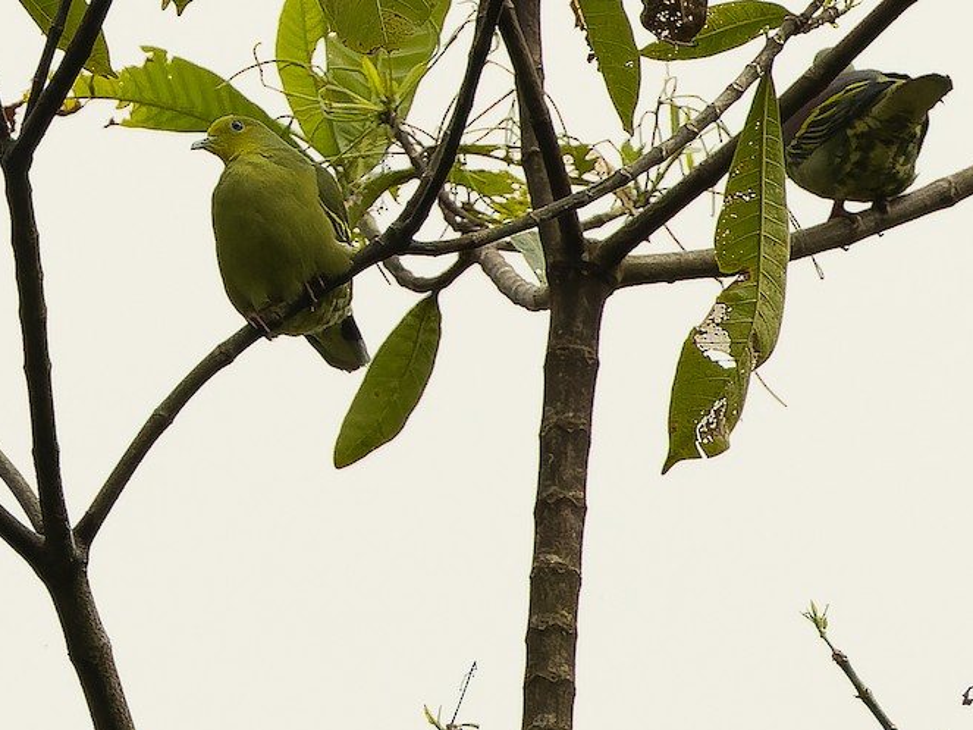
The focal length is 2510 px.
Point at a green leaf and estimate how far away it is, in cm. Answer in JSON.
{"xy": [743, 300], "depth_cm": 159.9}
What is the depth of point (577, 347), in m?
2.087
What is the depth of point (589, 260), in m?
2.089
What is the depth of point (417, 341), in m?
2.118
